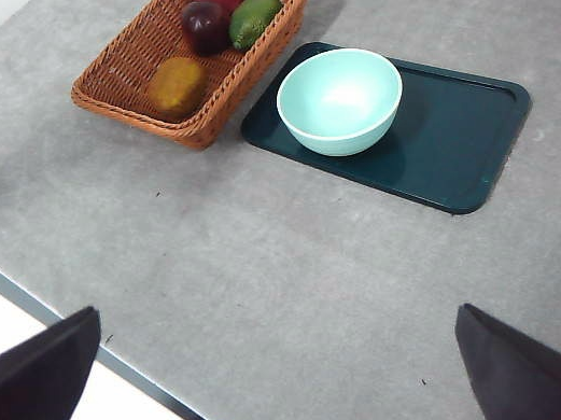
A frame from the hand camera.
From the dark flat plate at [463, 141] to the green fruit at [253, 15] it is 11 inches.
The wicker basket is at a depth of 24 inches.
From the lens, the mint-green bowl is about 20 inches away.
